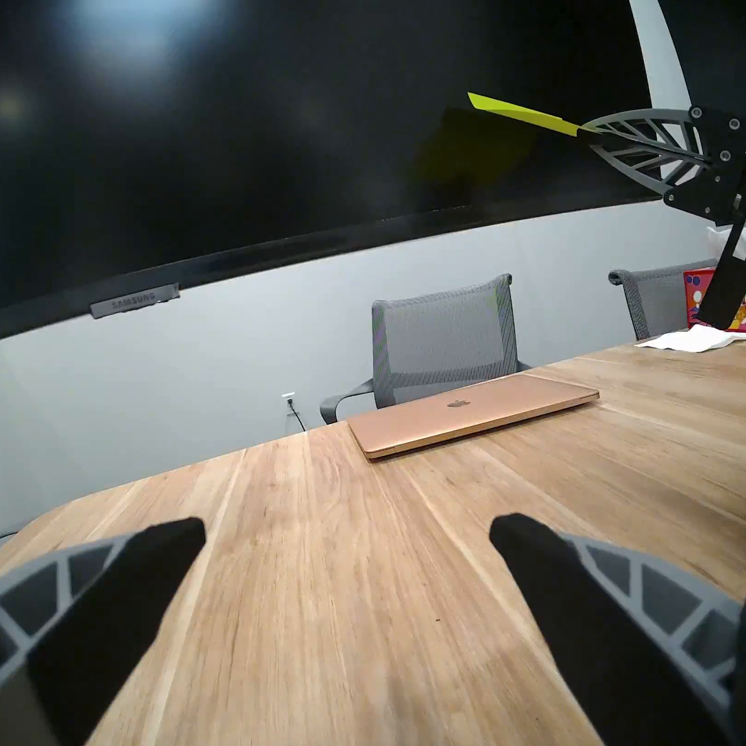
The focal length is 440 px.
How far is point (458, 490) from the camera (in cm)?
40.2
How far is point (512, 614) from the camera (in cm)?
23.7
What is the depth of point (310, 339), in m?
2.478
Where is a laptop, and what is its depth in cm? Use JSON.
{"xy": [498, 411], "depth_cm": 54.7}
